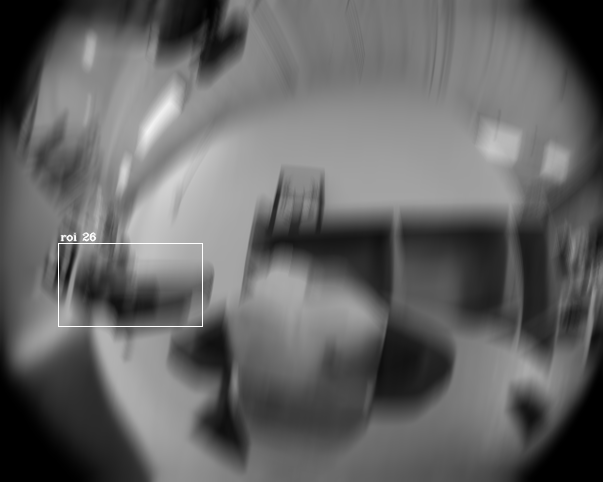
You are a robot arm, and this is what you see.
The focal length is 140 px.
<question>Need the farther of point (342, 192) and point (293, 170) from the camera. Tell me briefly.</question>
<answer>Point (293, 170) is further away.</answer>
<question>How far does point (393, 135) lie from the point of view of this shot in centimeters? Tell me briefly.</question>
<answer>Roughly 45.1 cm from the viewpoint.</answer>
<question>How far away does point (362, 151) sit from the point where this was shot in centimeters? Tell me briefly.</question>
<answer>It's about 47.3 cm away.</answer>
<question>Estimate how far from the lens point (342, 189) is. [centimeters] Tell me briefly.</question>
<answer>45.0 cm or so.</answer>
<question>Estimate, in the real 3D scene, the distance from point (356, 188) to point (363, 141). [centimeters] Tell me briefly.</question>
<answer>Roughly 24.6 cm in a straight line.</answer>
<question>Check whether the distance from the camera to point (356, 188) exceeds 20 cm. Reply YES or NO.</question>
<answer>YES.</answer>
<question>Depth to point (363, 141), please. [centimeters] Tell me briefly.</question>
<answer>48.6 cm.</answer>
